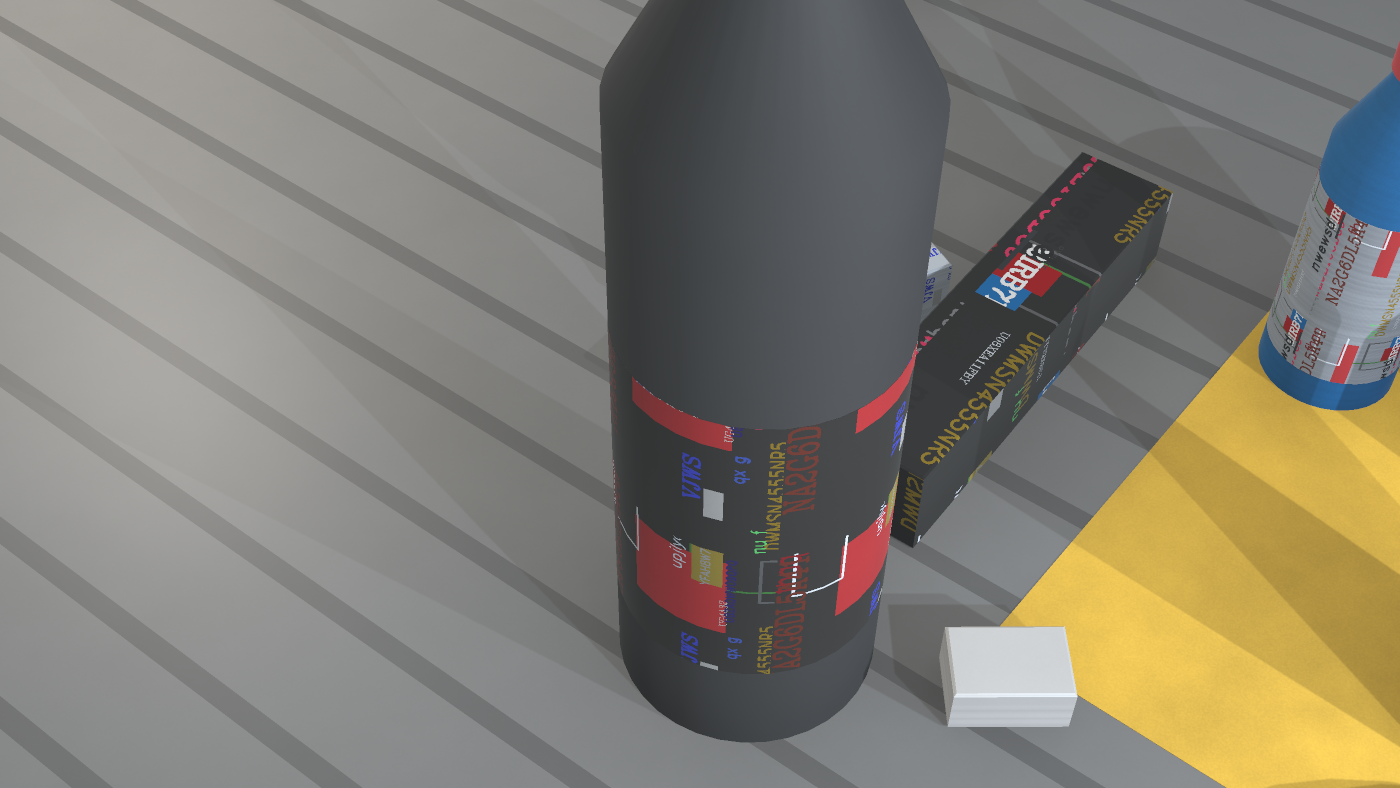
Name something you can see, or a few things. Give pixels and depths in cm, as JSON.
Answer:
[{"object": "box", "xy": [1019, 327], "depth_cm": 66.5}]

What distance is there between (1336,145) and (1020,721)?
23.2 cm

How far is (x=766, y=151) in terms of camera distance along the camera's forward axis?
0.414m

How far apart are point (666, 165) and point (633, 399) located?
91 millimetres

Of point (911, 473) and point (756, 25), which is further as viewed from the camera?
point (911, 473)

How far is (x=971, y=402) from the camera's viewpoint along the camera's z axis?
2.098 ft

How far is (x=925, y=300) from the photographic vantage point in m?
0.710

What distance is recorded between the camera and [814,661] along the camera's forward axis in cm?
56.2

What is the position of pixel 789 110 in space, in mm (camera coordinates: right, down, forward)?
(21, -65, 411)

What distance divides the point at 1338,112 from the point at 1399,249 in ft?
0.685

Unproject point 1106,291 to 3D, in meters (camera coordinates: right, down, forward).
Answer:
(0.160, -0.040, 0.704)

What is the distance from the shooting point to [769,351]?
45.3 cm

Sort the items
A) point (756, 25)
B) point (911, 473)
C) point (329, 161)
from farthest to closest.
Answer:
point (329, 161) → point (911, 473) → point (756, 25)

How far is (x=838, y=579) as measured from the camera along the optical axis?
0.536 meters

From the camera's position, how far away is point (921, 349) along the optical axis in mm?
657

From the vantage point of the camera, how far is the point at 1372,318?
656 millimetres

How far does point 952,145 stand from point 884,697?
296mm

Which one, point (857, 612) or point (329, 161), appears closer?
point (857, 612)
